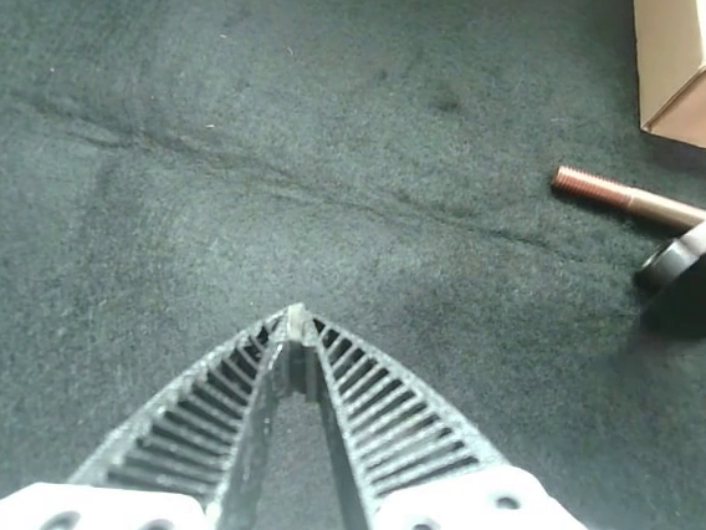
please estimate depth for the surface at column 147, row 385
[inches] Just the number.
6.4
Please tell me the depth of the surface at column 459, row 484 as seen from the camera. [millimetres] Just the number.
77
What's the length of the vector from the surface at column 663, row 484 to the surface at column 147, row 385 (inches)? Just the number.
6.3
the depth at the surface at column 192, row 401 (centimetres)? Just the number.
9.2
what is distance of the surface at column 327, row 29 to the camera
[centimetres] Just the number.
22.6
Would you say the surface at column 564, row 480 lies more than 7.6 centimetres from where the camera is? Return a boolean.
True
